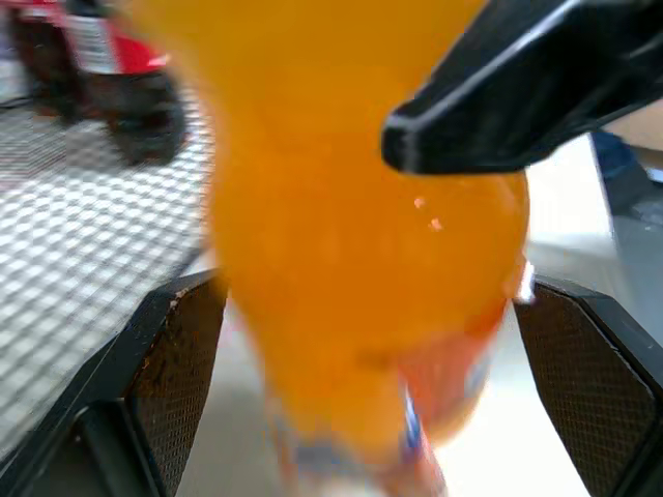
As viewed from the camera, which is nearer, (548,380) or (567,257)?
(548,380)

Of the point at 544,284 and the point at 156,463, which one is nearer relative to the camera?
the point at 156,463

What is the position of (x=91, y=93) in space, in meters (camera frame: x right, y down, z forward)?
(-0.148, -0.098, 0.251)

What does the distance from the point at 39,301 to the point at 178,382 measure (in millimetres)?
176

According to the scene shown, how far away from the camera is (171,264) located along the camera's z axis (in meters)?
0.222

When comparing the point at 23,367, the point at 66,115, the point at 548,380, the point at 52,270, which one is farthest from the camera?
the point at 66,115

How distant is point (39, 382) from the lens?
0.169m

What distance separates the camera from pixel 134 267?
21.9 centimetres

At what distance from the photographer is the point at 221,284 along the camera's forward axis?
0.088 metres

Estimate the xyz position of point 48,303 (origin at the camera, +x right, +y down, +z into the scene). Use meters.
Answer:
(-0.139, 0.026, 0.199)

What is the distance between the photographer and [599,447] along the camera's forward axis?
6.6 cm

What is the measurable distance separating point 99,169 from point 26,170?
5.0 cm

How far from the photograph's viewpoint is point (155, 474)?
0.061 meters

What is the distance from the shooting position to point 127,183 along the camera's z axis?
0.910 ft

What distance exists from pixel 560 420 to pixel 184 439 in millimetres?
70

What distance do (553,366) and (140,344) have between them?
76mm

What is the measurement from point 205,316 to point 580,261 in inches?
8.50

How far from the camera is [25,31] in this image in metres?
0.274

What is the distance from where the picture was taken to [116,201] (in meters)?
0.262

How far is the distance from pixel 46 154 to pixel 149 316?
307 mm

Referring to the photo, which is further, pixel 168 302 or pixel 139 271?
pixel 139 271

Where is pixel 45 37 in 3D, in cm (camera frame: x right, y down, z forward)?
(-19.9, -14.9, 28.1)

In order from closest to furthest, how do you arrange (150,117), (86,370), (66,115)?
1. (86,370)
2. (150,117)
3. (66,115)
